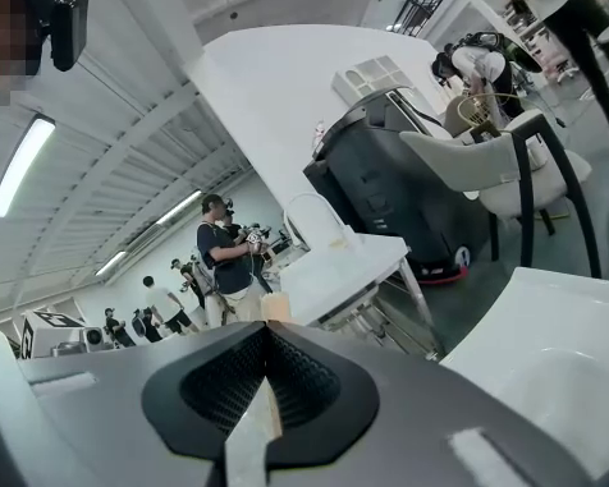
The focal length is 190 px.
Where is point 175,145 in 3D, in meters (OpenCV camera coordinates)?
(-1.860, -1.457, 2.250)

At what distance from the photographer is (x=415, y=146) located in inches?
22.99

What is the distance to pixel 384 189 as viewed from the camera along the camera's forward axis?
0.971 metres

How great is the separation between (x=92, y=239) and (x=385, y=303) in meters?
4.756

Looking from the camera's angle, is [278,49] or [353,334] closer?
[353,334]

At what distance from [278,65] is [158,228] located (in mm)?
3940

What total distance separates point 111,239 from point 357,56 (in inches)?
221.59

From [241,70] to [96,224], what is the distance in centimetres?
348.6

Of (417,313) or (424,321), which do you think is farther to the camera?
(417,313)

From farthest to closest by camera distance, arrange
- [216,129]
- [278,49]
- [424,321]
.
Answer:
[216,129], [278,49], [424,321]

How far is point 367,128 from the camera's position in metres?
0.856

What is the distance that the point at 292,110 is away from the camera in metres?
2.029

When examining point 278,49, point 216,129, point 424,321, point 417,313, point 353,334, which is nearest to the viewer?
point 424,321

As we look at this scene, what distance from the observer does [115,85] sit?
85.4 centimetres

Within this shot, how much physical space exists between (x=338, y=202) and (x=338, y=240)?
0.576m

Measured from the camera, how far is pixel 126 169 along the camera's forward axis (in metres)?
1.850

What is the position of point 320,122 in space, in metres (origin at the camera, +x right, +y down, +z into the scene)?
(0.128, -0.791, 1.148)

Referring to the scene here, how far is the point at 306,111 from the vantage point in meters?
2.062

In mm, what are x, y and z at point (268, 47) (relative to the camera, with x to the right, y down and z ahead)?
(-386, -2711, 1913)

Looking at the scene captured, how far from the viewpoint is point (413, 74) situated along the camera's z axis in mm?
2096

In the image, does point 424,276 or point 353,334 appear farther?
point 353,334

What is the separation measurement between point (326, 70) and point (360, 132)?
2115 millimetres

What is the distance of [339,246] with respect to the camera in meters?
1.057
